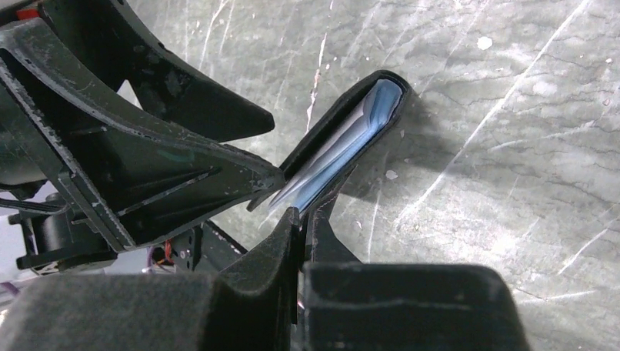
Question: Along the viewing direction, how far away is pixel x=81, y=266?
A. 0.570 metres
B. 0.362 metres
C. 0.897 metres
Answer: B

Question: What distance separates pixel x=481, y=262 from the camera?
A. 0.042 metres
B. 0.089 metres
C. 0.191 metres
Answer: C

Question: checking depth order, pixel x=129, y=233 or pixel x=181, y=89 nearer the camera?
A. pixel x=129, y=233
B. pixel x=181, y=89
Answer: A

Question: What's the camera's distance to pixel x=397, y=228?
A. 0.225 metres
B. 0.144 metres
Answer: A

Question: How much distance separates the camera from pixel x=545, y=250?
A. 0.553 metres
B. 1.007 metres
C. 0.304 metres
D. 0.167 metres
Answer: D

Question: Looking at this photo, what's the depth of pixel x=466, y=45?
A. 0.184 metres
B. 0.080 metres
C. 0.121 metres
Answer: A

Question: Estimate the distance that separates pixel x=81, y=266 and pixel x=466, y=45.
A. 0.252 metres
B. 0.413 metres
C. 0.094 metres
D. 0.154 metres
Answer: B

